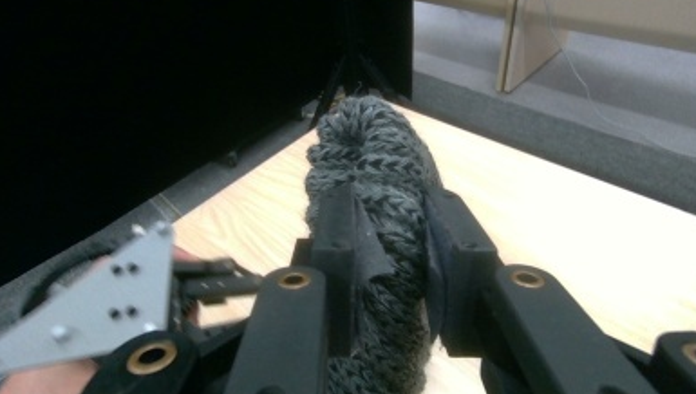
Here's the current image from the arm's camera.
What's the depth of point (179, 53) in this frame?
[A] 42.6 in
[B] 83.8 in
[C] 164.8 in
[A]
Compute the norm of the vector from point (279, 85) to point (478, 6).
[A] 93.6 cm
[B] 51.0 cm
[A]
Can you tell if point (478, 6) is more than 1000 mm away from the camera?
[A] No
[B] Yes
[B]
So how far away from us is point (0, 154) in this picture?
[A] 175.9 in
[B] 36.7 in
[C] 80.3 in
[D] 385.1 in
[B]
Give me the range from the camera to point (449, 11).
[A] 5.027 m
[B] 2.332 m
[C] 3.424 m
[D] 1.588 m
[B]
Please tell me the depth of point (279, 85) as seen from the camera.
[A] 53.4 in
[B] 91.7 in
[A]
